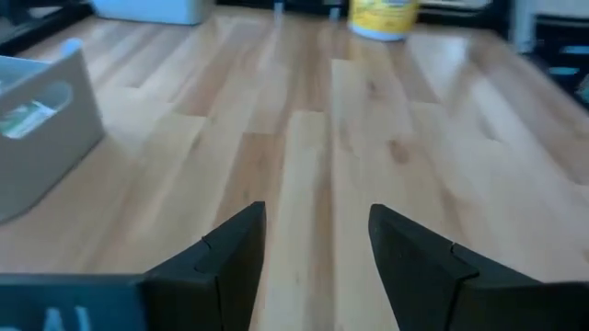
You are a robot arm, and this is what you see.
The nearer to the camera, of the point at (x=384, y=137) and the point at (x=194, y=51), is the point at (x=384, y=137).
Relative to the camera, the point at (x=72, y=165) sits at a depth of 24.7 cm.
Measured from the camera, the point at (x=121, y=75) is 36.6 cm away.
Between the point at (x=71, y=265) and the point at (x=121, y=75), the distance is 26.0 cm.
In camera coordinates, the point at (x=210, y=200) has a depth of 23.4 cm.
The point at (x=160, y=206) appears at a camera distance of 22.8 cm.
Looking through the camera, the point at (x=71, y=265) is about 19.0 cm away.
